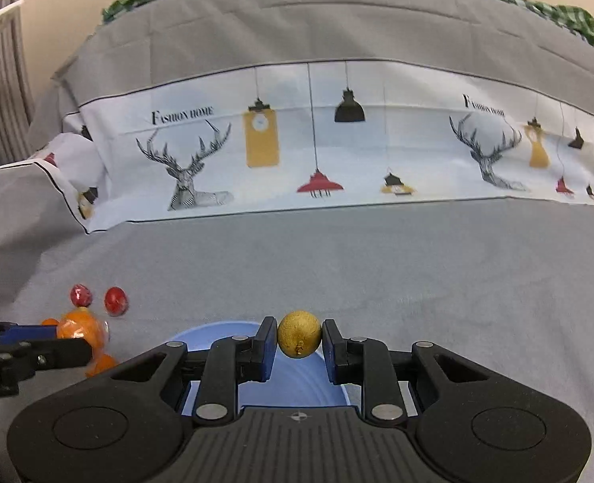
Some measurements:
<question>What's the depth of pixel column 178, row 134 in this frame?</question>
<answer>Somewhere near 52.4 centimeters.</answer>
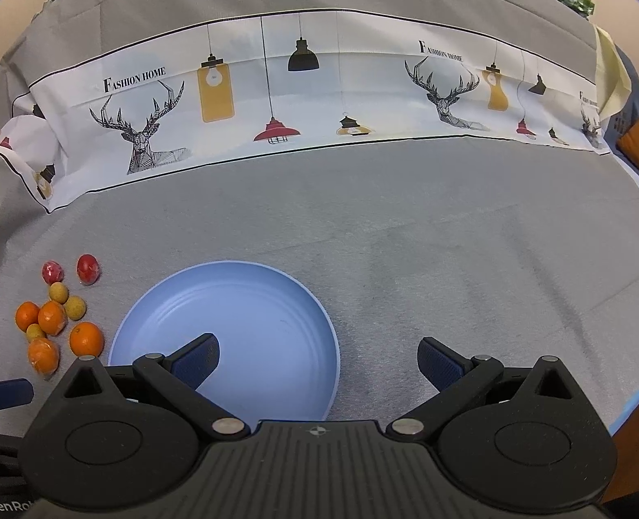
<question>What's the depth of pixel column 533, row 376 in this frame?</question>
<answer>Somewhere near 6.6 centimeters.</answer>
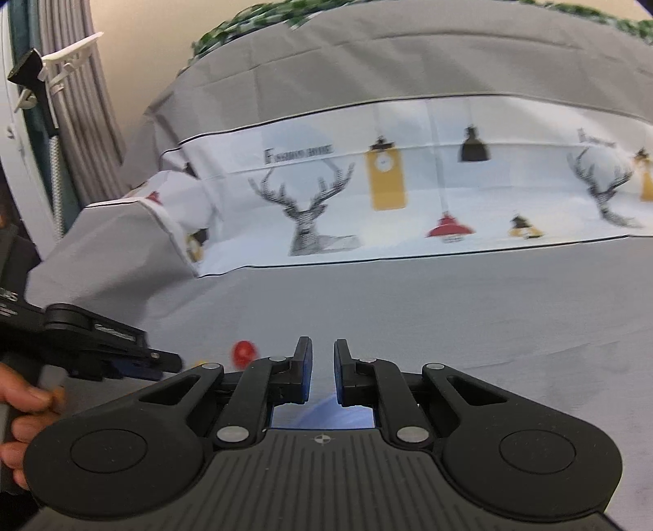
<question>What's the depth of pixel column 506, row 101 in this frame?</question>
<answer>Somewhere near 40.1 centimeters.</answer>
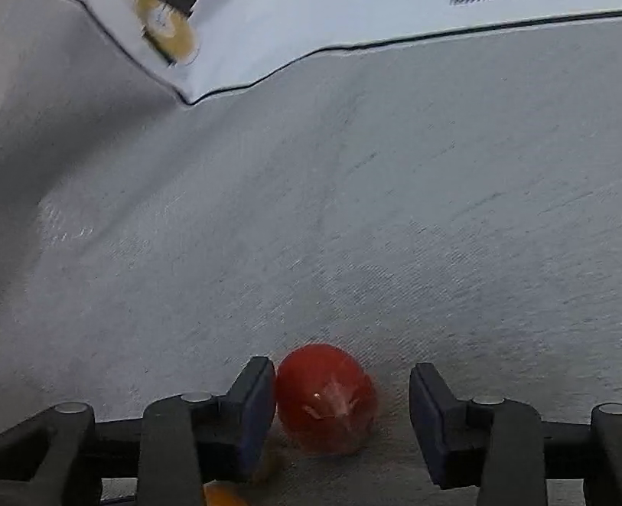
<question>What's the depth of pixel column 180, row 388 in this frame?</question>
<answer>Somewhere near 21.6 centimeters.</answer>
